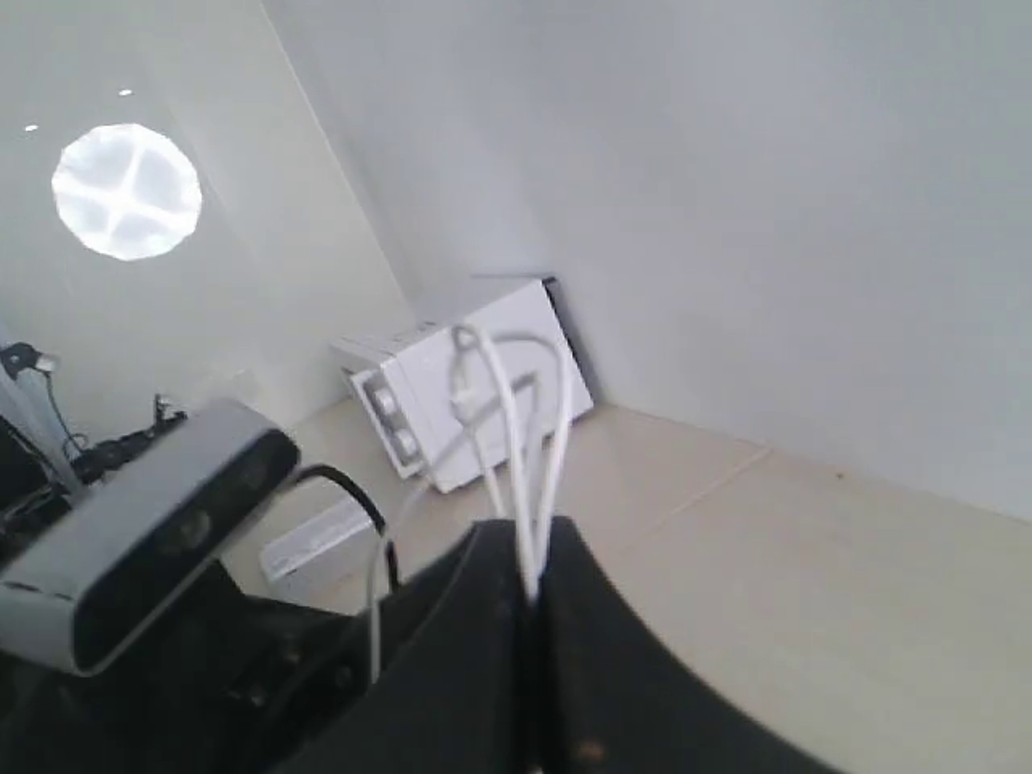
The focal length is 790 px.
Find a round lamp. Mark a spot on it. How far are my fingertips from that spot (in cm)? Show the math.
Where the fingertips would meet: at (524, 579), depth ≈ 12.0 cm
Round lamp: at (126, 192), depth ≈ 196.1 cm
Forward = object depth - fingertip depth = 196.1 - 12.0 = 184.1 cm
Right of the fingertips ≈ -94.8 cm
Down from the fingertips ≈ -43.3 cm
Distance = √(forward² + right² + down²) = √(184.1² + (-94.8)² + (-43.3)²) = 211.6 cm
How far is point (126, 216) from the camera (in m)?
1.968
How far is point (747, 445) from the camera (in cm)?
102.3
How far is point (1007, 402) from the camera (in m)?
0.668
